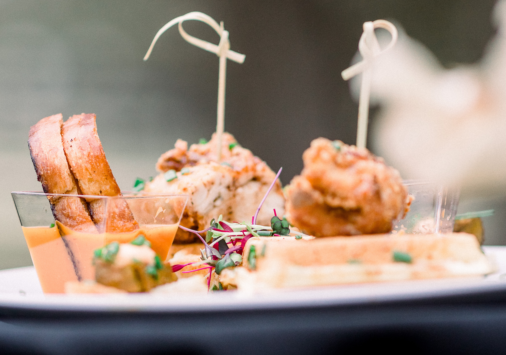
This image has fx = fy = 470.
Question: Farther one, the bamboo skewer at column 212, row 48 or the charred bread crust at column 57, row 174?
Answer: the bamboo skewer

Question: Please report the distance between the lens and the clear plastic cup at column 79, row 244. No need to be exact.
Answer: 0.15 meters

